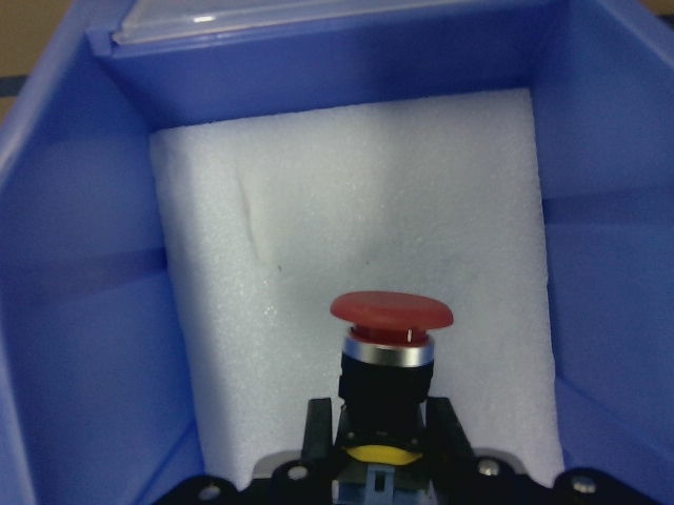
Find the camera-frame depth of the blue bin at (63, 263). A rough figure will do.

Around 6 inches.

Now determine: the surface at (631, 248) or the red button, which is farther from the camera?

The surface at (631, 248).

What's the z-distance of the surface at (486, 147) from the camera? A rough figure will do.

Around 9 inches.

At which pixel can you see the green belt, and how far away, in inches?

No green belt visible.

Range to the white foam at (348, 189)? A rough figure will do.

Around 9 inches.

